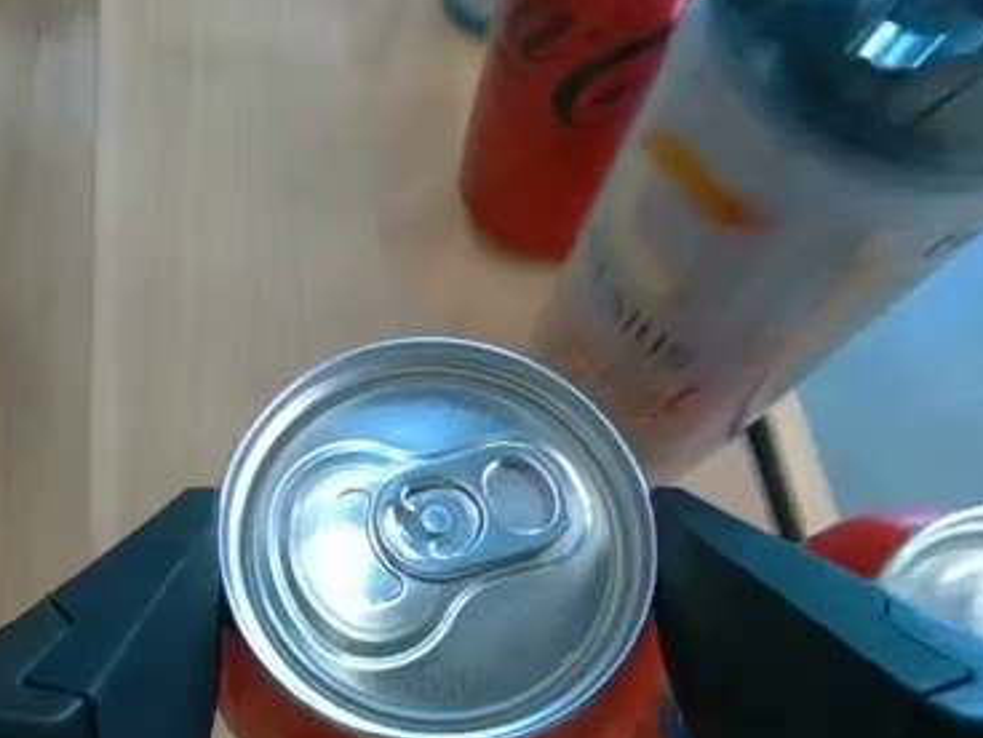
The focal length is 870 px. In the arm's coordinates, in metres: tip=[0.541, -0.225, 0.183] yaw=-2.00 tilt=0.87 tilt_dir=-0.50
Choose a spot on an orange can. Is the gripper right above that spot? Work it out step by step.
Orange can: at (442, 594)
Where the gripper would land: (456, 523)
Offset right in the picture ≈ -0.004 m
Offset up in the picture ≈ -0.012 m
Picture right, in the arm's axes = (cos(yaw), sin(yaw)) = (cos(-2.00), sin(-2.00)) = (-0.416, -0.909)
Picture up, in the arm's axes = (-sin(yaw), cos(yaw)) = (0.909, -0.416)
Move = offset right × picture right + offset up × picture up = -0.004 × (-0.416, -0.909) + (-0.012) × (0.909, -0.416) = (-0.009, 0.009) m
Goal = tip + move = (0.541, -0.225) + (-0.009, 0.009) = (0.532, -0.216) m
Length of the move = √((-0.009)² + 0.009²) = 0.013 m
Lined up (within 0.02 m)? 0.013 < 0.02, so yes
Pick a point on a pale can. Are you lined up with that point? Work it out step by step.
Pale can: at (783, 161)
Where the gripper would land: (456, 523)
Offset right in the picture ≈ 0.045 m
Offset up in the picture ≈ 0.048 m
Picture right, in the arm's axes = (cos(yaw), sin(yaw)) = (cos(-2.00), sin(-2.00)) = (-0.416, -0.909)
Picture up, in the arm's axes = (-sin(yaw), cos(yaw)) = (0.909, -0.416)
Move = offset right × picture right + offset up × picture up = 0.045 × (-0.416, -0.909) + 0.048 × (0.909, -0.416) = (0.025, -0.061) m
Goal = tip + move = (0.541, -0.225) + (0.025, -0.061) = (0.566, -0.286) m
Length of the move = √(0.025² + (-0.061)²) = 0.066 m
Lined up (within 0.02 m)? 0.066 ≥ 0.02, so no
